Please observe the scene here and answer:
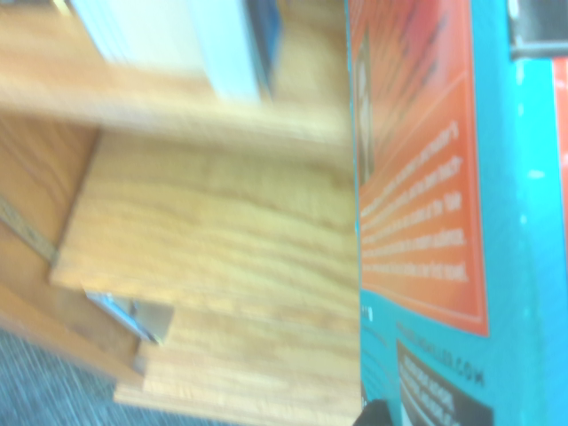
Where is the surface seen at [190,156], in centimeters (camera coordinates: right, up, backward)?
(-10.7, 5.8, -60.9)

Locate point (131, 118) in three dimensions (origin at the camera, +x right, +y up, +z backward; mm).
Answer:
(-65, 38, -228)

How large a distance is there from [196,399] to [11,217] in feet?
1.614

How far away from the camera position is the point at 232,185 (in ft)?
1.951

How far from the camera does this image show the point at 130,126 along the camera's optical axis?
233 mm

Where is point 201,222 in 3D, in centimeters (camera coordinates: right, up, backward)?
(-8.9, -1.5, -57.6)

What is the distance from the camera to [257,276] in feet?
1.810

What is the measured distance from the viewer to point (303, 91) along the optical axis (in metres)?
0.225

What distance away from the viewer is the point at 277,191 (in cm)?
59.3

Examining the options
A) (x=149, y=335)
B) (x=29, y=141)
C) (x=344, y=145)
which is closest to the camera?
(x=344, y=145)

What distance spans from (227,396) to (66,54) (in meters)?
0.727

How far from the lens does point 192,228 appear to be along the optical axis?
57.3cm

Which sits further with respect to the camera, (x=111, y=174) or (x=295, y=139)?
(x=111, y=174)

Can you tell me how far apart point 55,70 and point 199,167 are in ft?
1.239

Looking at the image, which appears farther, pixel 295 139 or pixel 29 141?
pixel 29 141

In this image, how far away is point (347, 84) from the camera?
0.742 ft

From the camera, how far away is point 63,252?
22.08 inches

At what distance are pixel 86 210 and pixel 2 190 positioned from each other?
0.395 feet

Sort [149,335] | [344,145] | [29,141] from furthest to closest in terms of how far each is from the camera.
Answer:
[149,335] > [29,141] > [344,145]

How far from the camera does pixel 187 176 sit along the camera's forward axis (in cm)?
59.9

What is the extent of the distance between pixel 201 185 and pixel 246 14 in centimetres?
42.1

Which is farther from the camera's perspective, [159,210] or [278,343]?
[278,343]

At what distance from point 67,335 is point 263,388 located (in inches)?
14.61
